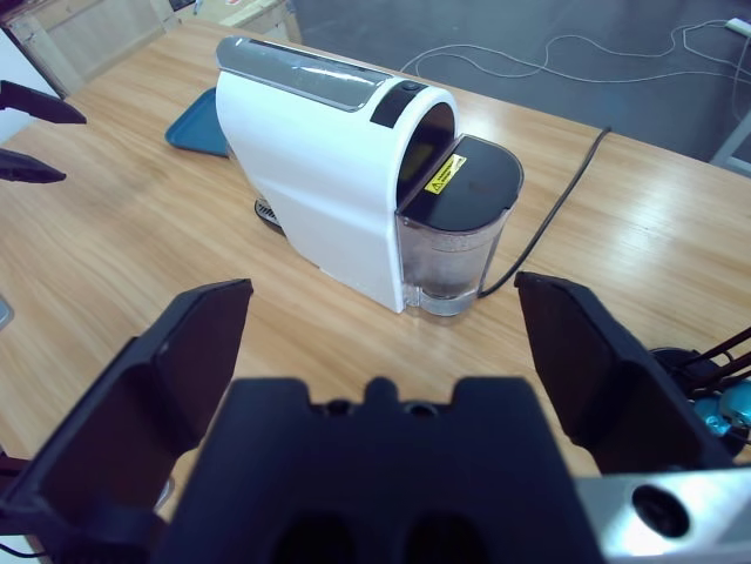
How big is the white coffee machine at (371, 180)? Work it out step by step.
Real size: about 26.2 cm
Endpoints: (218, 117), (499, 233)
Size in the image = sqrt((499 - 218)^2 + (233 - 117)^2) = 304 px
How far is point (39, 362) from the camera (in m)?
0.422
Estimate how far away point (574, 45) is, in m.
1.965
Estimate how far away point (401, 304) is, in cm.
38.7
